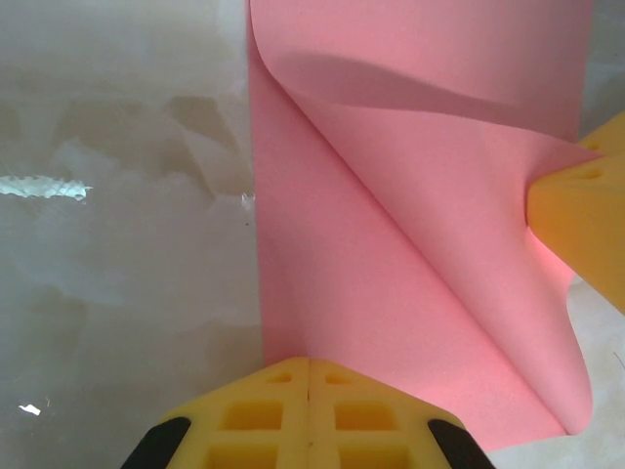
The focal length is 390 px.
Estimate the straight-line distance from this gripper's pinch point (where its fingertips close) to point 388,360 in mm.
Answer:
22

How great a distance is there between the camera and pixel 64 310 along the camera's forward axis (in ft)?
0.252

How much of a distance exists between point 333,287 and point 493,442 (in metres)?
0.076

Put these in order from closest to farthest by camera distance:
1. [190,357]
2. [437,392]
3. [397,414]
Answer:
[397,414], [190,357], [437,392]

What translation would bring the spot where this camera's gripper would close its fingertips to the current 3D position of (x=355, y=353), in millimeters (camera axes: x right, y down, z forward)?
(12, -5, 4)

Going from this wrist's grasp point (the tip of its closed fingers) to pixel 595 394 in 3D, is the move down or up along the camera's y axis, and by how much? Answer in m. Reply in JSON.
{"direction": "down", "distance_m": 0.021}

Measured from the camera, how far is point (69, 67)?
71 millimetres

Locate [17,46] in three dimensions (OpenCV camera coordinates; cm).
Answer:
(-5.2, -3.4, 6.8)

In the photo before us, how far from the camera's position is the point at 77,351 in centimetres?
7.9

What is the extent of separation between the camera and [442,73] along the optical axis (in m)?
0.095

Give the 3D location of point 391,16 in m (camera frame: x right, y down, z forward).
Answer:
(0.020, -0.052, 0.089)

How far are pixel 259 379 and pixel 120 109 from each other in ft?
0.198

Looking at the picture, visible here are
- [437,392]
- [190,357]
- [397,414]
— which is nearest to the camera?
[397,414]

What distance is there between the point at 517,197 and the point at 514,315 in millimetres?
33

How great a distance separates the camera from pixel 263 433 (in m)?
0.060

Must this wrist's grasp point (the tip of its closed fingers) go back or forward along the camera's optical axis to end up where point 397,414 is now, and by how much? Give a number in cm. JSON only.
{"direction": "back", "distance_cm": 2.8}

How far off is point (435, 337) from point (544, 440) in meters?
0.066

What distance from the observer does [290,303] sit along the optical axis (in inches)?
3.59

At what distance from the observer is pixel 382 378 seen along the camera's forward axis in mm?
101

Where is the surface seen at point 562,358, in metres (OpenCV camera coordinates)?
(0.076, 0.036, 0.113)

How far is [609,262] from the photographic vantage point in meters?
0.074

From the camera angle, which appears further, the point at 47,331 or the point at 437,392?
the point at 437,392

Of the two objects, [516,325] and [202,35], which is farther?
[516,325]

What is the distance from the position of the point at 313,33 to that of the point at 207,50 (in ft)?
0.077

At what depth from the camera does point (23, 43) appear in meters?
0.068

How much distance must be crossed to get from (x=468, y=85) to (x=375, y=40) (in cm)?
2.8

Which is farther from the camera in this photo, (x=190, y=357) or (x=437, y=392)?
(x=437, y=392)
